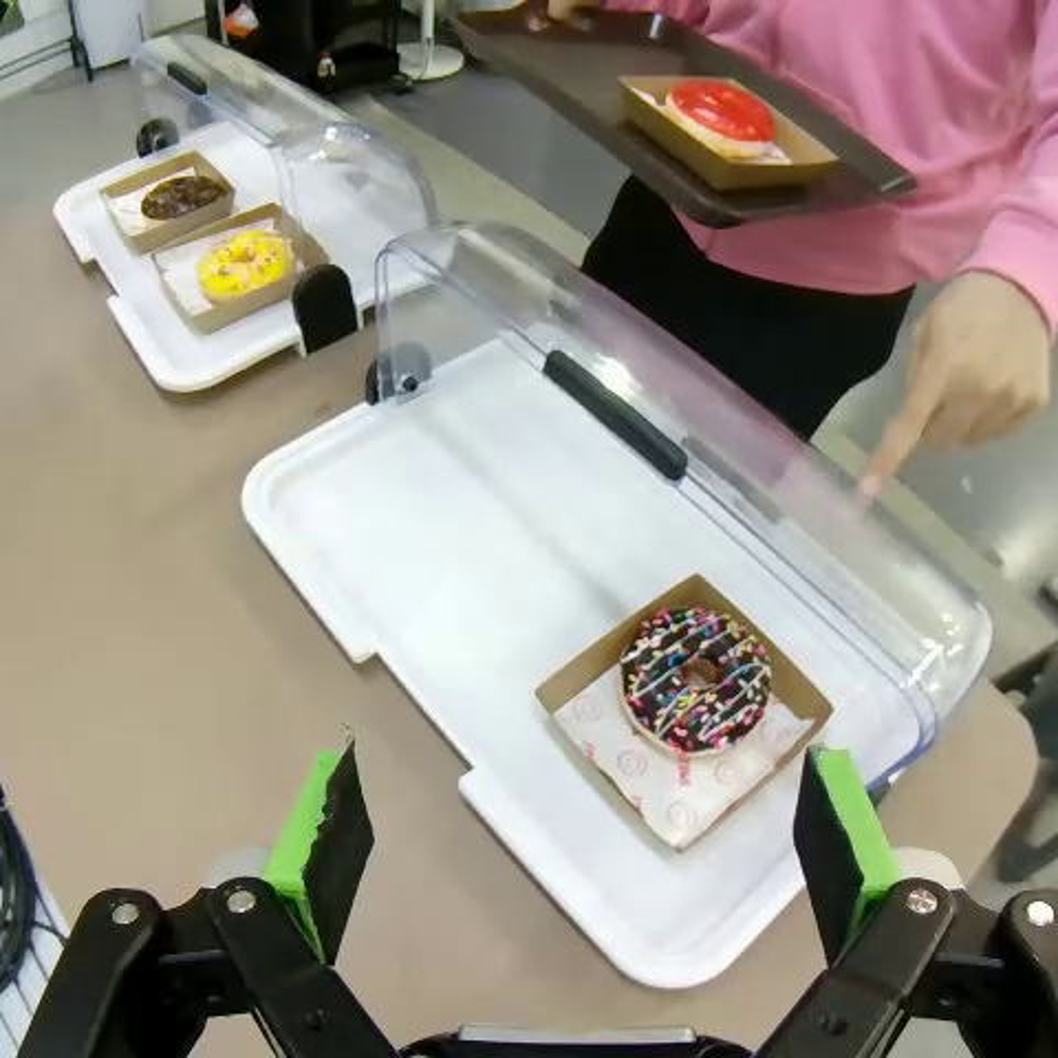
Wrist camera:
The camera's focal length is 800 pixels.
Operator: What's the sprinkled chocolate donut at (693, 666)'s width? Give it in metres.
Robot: About 0.092 metres.
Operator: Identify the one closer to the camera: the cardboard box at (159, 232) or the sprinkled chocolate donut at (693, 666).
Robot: The sprinkled chocolate donut.
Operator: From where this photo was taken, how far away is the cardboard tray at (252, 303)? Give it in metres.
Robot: About 0.660 metres.
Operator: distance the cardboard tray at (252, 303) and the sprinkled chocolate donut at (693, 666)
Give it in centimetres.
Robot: About 49.8 centimetres.
